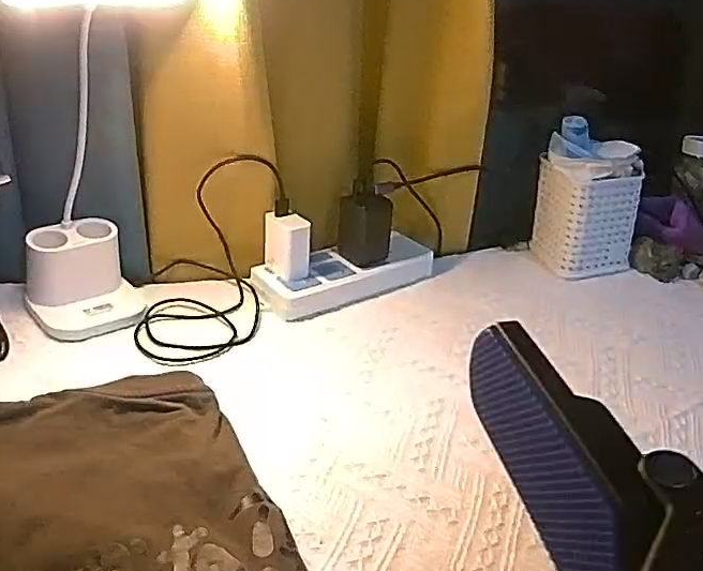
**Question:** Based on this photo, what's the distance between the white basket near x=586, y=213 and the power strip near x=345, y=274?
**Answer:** 26.7 cm

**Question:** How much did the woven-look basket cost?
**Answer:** The photo doesn't show what the basket cost, so I can't tell.

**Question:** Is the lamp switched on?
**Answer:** Yes, it is.

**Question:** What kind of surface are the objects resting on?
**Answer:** A white, textured cloth

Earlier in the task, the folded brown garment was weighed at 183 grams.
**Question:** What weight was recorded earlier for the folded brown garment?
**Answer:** 183 grams

